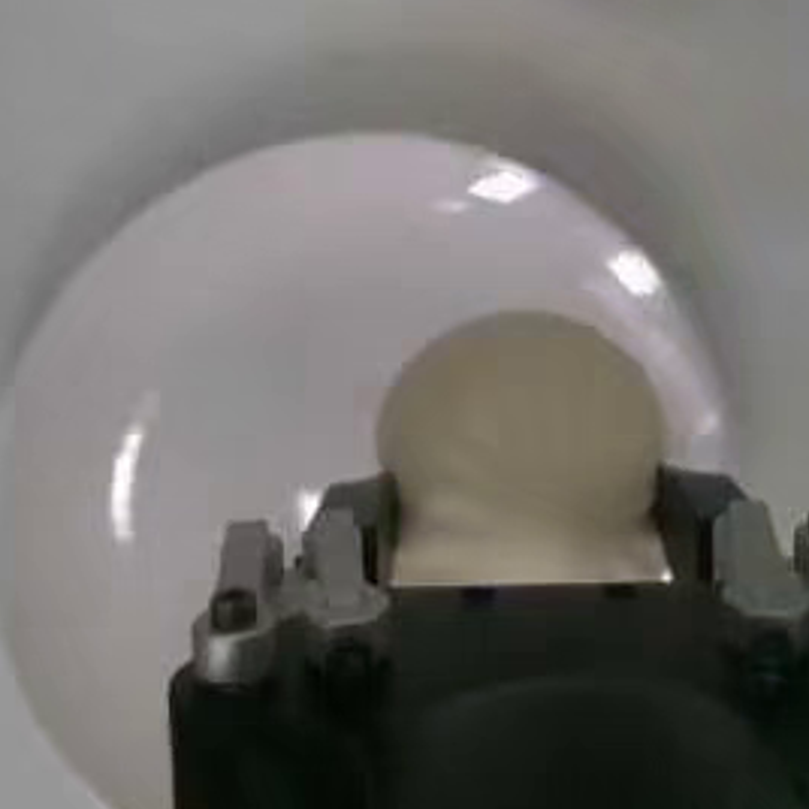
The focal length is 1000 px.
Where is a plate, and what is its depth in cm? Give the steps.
Position in the image: (167, 436)
Opposite edges: (0, 608), (617, 228)
Apparent span = √((617 - 0)² + (608 - 228)²) = 725 px
True span ≈ 29.6 cm
Depth = focal length × true span / apparent span = 1000 × 29.6 / 725 = 40.8 cm
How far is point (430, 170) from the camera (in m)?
0.426
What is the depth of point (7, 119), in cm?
41.2
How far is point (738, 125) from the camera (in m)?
0.484
